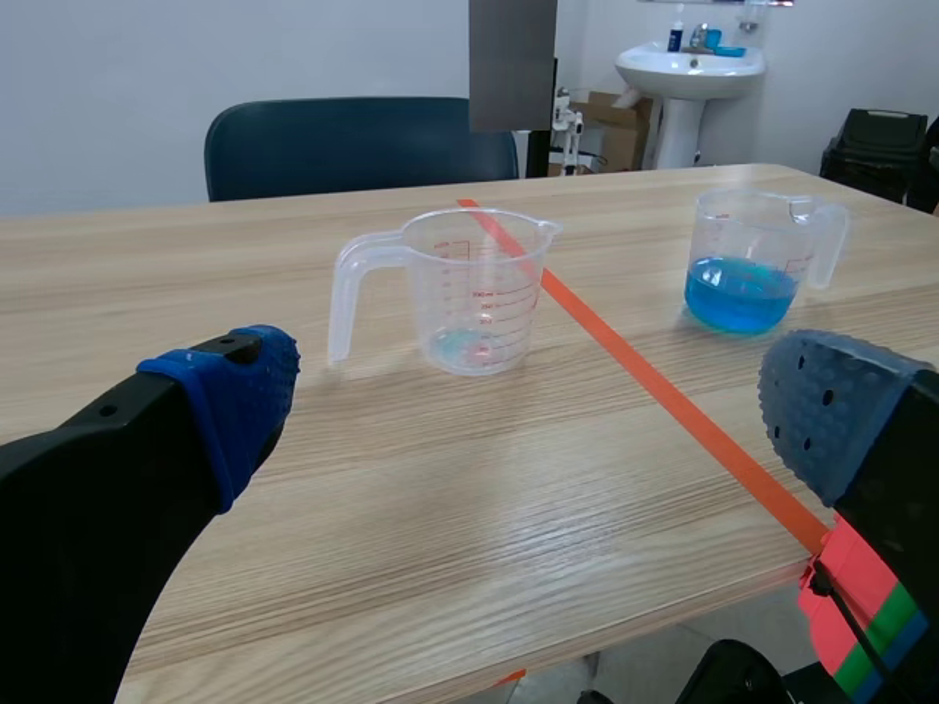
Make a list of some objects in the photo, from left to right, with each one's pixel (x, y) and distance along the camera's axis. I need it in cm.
dark blue chair: [288, 147], 77.3 cm
clear plastic measuring cup: [474, 276], 32.2 cm
cardboard box: [625, 131], 266.6 cm
dark blue bottle: [675, 38], 251.4 cm
white pedestal sink: [684, 82], 235.7 cm
metal faucet: [697, 40], 249.5 cm
clear plastic measuring cup: [751, 250], 40.1 cm

